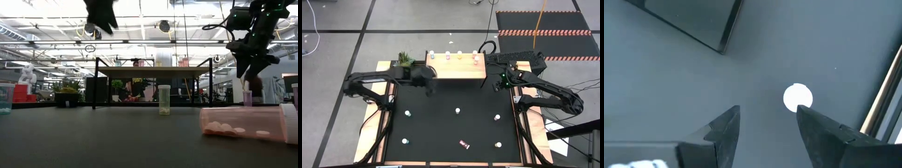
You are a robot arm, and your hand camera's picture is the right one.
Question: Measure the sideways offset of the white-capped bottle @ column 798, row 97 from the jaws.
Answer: Right 3.1cm.

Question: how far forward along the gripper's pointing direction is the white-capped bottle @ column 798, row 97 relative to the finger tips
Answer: Roughly 3.2cm.

